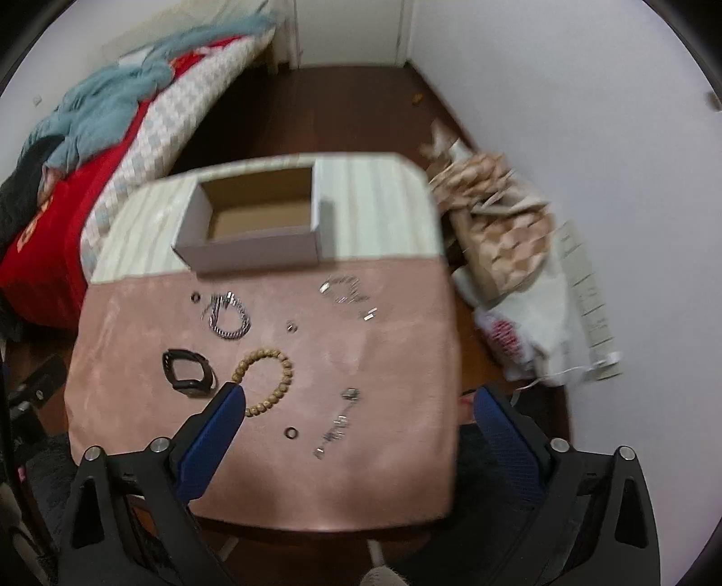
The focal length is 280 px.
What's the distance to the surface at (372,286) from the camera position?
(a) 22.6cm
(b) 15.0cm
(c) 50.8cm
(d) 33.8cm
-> (d) 33.8cm
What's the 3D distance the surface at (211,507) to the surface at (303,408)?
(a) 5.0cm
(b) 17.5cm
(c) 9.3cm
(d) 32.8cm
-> (b) 17.5cm
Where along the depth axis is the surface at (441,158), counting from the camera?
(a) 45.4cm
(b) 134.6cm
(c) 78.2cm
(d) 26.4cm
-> (c) 78.2cm
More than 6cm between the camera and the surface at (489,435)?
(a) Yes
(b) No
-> (a) Yes
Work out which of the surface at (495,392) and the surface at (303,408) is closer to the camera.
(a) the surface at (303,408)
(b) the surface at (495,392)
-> (b) the surface at (495,392)
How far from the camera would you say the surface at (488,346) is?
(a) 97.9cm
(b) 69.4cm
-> (b) 69.4cm
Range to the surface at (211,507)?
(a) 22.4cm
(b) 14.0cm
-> (a) 22.4cm
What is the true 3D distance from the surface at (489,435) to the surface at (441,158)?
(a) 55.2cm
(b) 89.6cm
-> (b) 89.6cm
